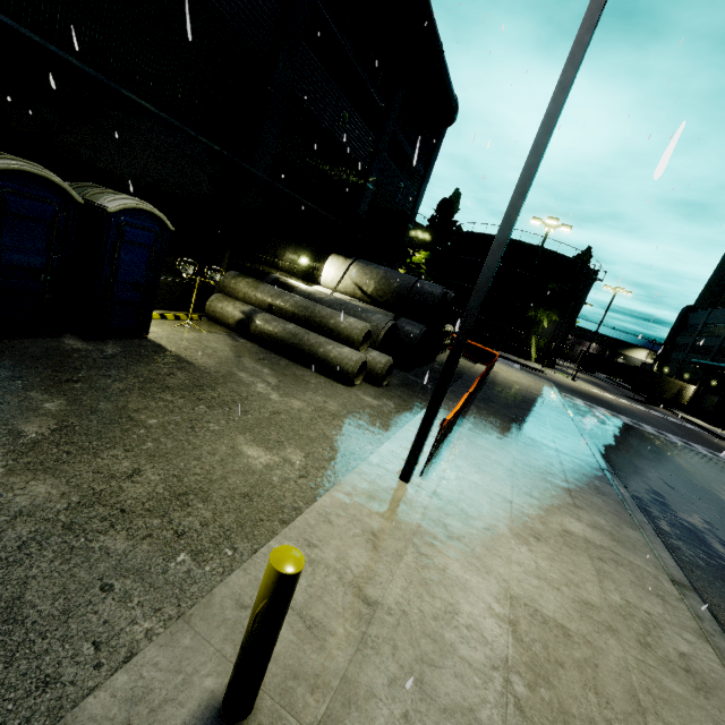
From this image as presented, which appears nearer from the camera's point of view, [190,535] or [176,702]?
[176,702]

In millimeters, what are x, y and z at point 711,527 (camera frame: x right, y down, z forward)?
(9204, 4341, 9547)

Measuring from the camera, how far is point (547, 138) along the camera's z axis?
187 inches

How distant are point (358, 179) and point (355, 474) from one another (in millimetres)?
16622

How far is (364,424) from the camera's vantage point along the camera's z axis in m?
8.08

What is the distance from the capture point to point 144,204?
7.46 m

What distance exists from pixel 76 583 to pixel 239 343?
8341 millimetres

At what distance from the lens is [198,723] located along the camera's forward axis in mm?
2248

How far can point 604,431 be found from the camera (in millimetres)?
17516

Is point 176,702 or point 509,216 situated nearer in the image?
point 176,702

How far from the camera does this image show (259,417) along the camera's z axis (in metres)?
6.74

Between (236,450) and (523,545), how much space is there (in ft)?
14.7

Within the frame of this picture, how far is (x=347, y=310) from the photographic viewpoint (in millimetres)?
13086

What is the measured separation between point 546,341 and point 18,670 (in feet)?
153

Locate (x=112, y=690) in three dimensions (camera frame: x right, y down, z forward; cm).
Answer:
(-156, 205, 226)

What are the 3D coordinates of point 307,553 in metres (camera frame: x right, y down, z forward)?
(-0.58, 2.01, 3.83)

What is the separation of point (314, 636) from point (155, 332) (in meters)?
8.54

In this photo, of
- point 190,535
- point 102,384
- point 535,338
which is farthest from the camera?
point 535,338

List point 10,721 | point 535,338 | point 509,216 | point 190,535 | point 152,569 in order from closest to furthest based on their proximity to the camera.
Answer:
point 10,721 → point 152,569 → point 190,535 → point 509,216 → point 535,338

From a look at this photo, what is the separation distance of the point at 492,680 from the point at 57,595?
3.64 metres

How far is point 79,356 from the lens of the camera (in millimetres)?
6684

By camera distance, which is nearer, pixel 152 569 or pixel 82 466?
pixel 152 569

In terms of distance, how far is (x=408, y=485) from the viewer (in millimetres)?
5867
